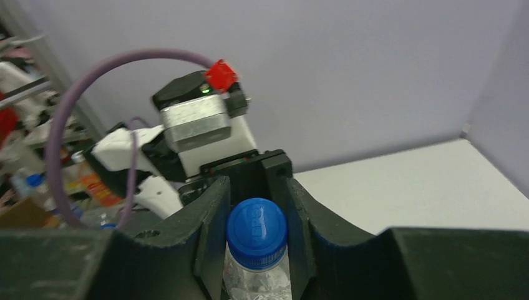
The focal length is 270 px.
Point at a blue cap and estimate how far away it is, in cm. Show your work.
Pixel: (256, 228)
Opposite edges: (257, 198), (257, 269)
Span in pixels = 269 - 198 = 71 px
Actual span ~ 3.2 cm
Depth = focal length * actual span / span in pixels = 270 * 3.2 / 71 = 12.2 cm
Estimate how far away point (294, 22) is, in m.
0.562
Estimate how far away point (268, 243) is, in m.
0.119
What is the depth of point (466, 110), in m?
0.797
